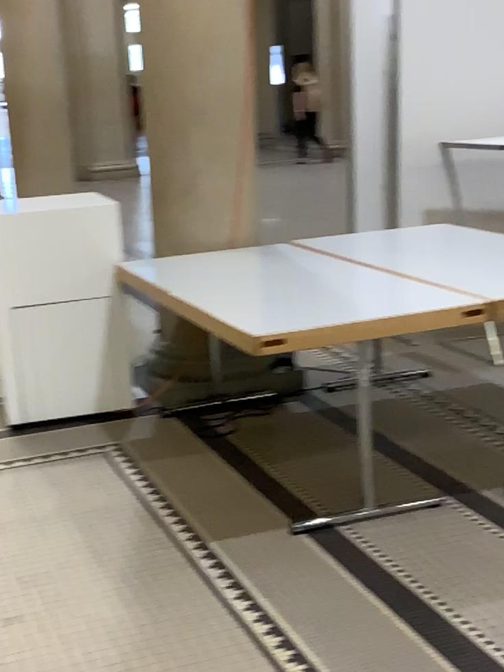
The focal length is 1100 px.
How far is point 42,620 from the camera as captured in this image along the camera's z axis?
3.17m

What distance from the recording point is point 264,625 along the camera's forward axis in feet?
10.1

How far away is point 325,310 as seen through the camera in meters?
3.64

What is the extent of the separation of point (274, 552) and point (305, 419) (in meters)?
1.32

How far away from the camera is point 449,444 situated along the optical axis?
443 cm

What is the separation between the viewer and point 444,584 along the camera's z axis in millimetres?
3285

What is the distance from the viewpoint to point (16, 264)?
4840 mm

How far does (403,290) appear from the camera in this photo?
394cm

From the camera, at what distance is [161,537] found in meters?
3.72

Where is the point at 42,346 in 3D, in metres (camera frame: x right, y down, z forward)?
(-0.93, 0.05, 4.84)

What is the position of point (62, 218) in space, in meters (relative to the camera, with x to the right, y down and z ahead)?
(-0.85, -0.53, 4.89)

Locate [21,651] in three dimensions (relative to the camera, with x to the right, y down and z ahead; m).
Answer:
(-0.64, 0.88, 3.00)

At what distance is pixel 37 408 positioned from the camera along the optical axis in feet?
15.8
